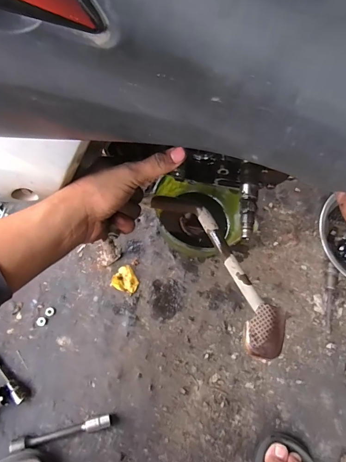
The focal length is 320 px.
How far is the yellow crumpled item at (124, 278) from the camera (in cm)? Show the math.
Endpoints: (113, 275), (137, 289)
Physical span ~ 5.3 cm
Apparent span = sqrt((137 - 113)**2 + (289 - 275)**2) = 28 px
Distance = focal length * physical span / apparent span = 320 * 5.3 / 28 = 60.6 cm
